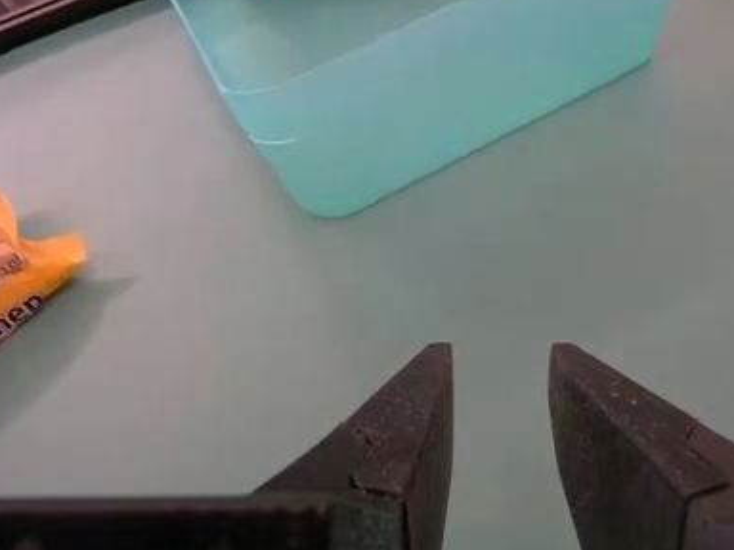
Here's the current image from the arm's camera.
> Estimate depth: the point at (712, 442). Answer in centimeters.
about 6.5 centimeters
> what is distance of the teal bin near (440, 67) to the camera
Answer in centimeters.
about 20.1 centimeters
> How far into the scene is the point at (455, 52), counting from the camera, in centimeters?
about 19.9 centimeters
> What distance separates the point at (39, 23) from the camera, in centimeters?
about 38.5 centimeters
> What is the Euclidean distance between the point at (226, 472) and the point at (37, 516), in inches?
about 6.2 inches
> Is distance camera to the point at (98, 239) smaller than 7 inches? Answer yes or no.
no
